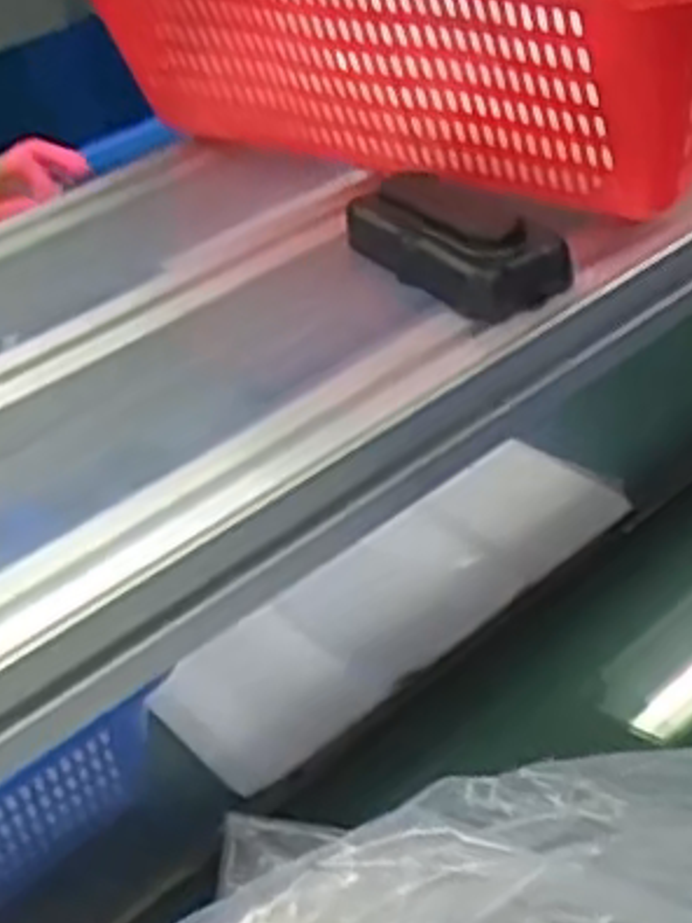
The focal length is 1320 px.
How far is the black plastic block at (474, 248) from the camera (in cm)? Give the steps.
Endpoints: (363, 194), (556, 296)
Physical size ≈ 9.1 cm
Apparent size = √((556 - 363)² + (296 - 194)²) = 218 px
Depth = focal length × physical size / apparent size = 1320 × 9.1 / 218 = 55.1 cm
